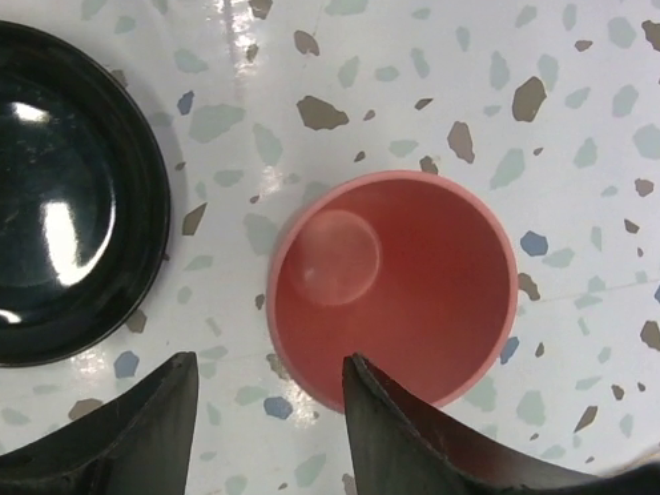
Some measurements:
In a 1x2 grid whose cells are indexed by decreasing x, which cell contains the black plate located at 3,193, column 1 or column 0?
column 1
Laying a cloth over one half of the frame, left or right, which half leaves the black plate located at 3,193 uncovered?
right
